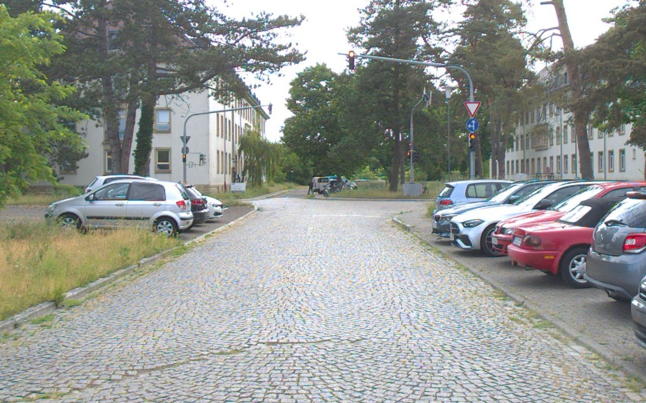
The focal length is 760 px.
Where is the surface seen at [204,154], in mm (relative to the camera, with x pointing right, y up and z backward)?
(-9318, 3490, -59867)

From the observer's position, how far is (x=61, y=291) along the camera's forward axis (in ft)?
32.7

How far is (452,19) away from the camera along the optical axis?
198 feet

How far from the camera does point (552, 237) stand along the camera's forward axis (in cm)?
1090

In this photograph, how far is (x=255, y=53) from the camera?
128ft

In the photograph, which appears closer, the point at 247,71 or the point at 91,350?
the point at 91,350

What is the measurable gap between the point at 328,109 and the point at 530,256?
64.7 meters

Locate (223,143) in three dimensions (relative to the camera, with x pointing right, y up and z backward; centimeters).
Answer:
(-1019, 566, -7775)

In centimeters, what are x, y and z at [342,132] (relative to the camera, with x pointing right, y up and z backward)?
(193, 657, -7464)

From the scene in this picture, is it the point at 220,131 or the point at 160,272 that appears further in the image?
the point at 220,131

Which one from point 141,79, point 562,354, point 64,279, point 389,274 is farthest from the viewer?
point 141,79

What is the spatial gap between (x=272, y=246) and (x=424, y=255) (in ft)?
12.4

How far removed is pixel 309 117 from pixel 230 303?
66898 mm

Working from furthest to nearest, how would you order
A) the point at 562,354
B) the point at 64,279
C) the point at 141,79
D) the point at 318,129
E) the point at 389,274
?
1. the point at 318,129
2. the point at 141,79
3. the point at 389,274
4. the point at 64,279
5. the point at 562,354

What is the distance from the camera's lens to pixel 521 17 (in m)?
40.1

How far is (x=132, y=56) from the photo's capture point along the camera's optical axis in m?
37.5

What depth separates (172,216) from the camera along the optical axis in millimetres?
19953

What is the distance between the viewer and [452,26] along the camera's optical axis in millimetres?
60261

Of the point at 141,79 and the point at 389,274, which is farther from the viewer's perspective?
the point at 141,79

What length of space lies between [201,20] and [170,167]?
3252 cm

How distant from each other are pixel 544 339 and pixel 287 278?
488 cm

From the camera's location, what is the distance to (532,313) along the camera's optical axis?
9.10 m

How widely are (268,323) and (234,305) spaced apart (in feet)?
4.34
